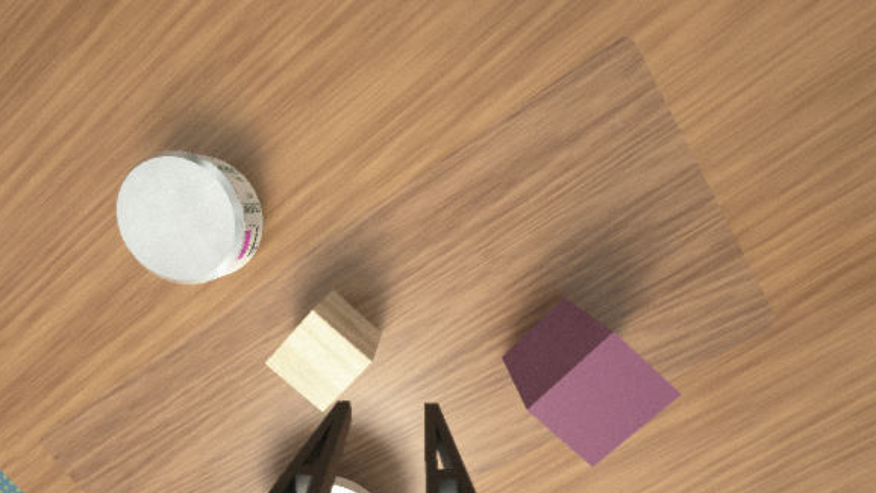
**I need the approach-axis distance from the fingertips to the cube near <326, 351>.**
10 cm.

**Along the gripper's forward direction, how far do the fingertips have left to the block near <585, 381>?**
8 cm.

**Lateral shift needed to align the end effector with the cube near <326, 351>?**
5 cm left.

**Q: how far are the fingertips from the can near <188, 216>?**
19 cm.

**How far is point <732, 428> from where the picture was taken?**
27 cm.

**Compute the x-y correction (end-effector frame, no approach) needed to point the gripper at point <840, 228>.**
29 cm right, 4 cm up.

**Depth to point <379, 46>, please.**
23 cm.

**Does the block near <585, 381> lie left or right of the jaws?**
Right.

